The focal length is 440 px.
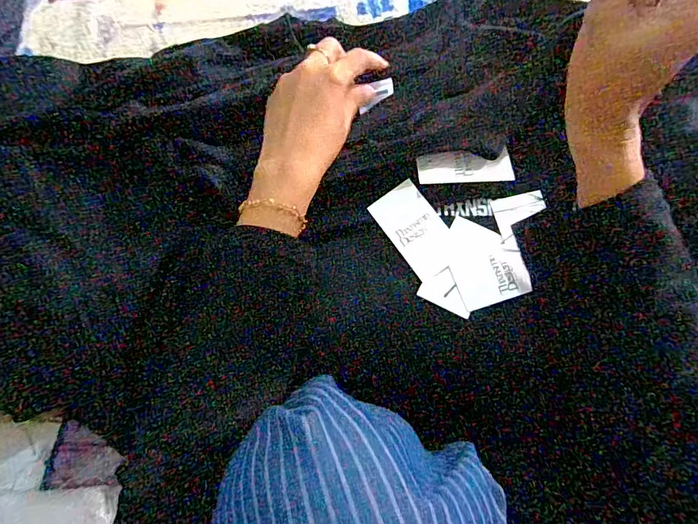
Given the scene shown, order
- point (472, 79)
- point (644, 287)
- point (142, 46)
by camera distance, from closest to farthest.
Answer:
point (644, 287) < point (472, 79) < point (142, 46)

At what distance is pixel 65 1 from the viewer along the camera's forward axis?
0.485 m

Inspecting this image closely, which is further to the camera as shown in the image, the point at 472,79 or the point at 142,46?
the point at 142,46

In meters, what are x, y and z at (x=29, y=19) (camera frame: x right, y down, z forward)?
(-0.342, -0.260, 0.476)

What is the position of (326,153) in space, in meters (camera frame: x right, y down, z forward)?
(-0.018, -0.086, 0.351)

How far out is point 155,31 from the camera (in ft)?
1.551

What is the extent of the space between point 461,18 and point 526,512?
426mm

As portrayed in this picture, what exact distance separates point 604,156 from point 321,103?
20.2 cm

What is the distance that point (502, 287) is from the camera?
36.6 cm

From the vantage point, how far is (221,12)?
48.2 cm

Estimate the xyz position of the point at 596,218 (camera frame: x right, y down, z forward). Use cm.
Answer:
(19.8, -3.5, 35.6)

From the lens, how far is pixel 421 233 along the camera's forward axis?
1.239 feet

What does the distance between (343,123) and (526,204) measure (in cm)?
17.4

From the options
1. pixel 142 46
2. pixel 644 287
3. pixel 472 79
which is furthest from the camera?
pixel 142 46

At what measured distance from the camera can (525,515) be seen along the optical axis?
334 mm

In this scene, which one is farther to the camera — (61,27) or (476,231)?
(61,27)

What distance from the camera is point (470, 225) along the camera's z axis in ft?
1.257

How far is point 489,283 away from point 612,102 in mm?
156

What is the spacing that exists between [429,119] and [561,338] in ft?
0.720

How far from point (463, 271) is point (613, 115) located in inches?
6.03

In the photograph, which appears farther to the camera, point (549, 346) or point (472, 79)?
point (472, 79)

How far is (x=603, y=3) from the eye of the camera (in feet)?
0.834

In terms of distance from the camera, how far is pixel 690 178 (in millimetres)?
365
